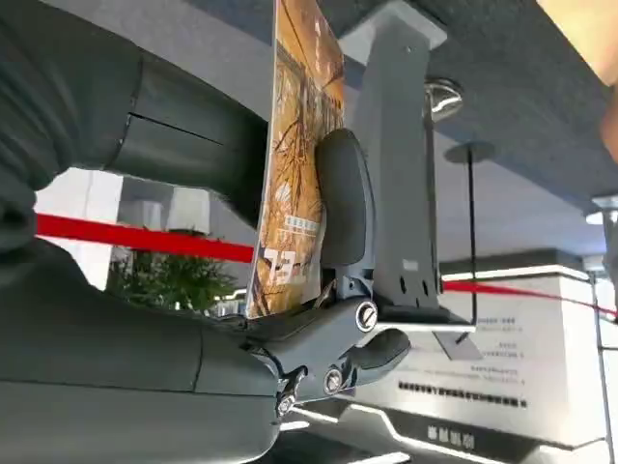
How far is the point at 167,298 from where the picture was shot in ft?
8.983

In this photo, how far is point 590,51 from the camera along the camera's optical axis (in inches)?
18.12

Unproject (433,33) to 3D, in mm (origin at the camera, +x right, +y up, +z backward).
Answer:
(434, 694, -1442)

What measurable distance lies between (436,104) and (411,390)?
16.637 ft

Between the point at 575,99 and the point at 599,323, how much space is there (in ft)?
15.216

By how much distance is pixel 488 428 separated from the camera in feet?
16.403

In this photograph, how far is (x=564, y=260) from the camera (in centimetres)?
492.3

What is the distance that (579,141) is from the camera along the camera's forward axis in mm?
2252

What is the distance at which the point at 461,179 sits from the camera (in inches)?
112.77

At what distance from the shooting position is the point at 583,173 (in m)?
2.686

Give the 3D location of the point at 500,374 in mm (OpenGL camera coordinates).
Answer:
(2363, -1756, -5022)

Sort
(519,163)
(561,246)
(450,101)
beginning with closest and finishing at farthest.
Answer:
(450,101) → (519,163) → (561,246)

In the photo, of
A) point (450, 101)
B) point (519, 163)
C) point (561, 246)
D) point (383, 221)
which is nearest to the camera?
point (383, 221)

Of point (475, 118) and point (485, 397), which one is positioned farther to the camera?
point (485, 397)

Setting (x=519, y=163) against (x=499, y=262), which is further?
(x=499, y=262)

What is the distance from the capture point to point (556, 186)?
2.914 metres

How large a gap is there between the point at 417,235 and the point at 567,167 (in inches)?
75.06

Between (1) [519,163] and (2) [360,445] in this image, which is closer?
(1) [519,163]

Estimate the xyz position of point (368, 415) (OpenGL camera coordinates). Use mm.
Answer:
(937, -2879, -6496)

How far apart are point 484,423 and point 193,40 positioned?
5.327m

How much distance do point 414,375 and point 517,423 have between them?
60.45 inches

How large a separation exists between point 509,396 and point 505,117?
4.065m

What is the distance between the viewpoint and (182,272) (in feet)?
9.017
